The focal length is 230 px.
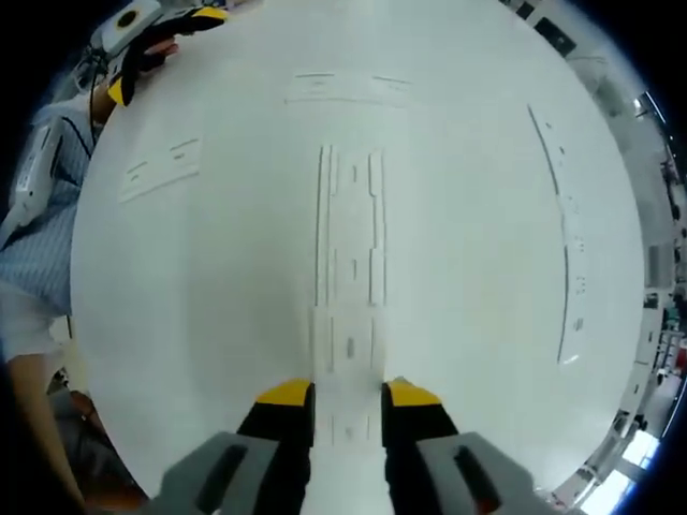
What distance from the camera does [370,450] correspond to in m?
0.13

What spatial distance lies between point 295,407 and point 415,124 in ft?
0.62

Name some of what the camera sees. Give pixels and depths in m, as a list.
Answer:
- socket holder [350, 225]: 0.132 m

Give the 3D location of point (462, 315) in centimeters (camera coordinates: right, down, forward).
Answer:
(7.8, 2.7, 13.6)

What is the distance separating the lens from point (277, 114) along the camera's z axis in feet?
0.43

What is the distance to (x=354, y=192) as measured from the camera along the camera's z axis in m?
0.13

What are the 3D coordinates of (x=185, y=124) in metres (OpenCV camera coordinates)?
(-0.139, -0.131, 0.126)

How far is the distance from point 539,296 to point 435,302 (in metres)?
0.11

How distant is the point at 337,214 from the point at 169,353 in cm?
15.8

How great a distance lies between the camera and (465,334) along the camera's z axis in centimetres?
13.6

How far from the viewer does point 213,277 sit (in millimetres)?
127

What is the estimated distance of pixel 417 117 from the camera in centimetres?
13.6

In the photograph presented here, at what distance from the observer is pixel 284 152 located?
131 mm

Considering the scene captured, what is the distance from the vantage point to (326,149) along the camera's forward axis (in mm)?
132

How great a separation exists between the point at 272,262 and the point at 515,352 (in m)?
0.20
